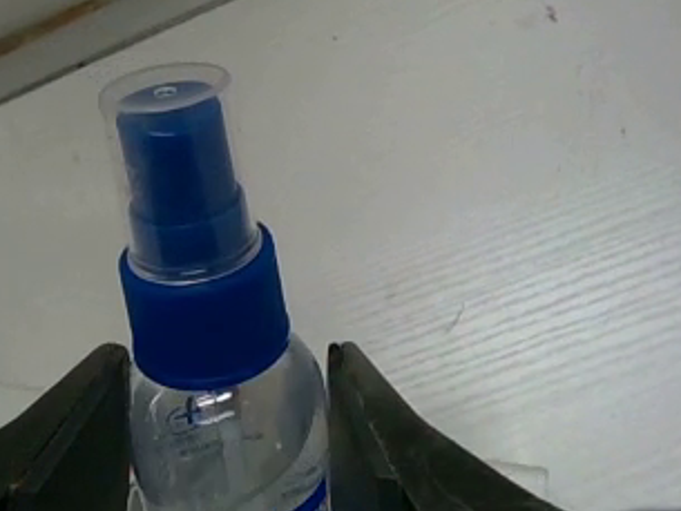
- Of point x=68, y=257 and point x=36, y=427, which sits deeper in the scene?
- Looking at point x=68, y=257 and point x=36, y=427, the one further back is point x=68, y=257.
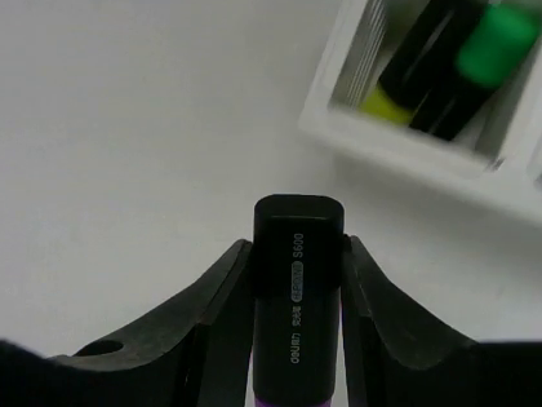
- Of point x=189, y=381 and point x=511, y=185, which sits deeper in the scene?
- Looking at point x=189, y=381 and point x=511, y=185, the one further back is point x=511, y=185.
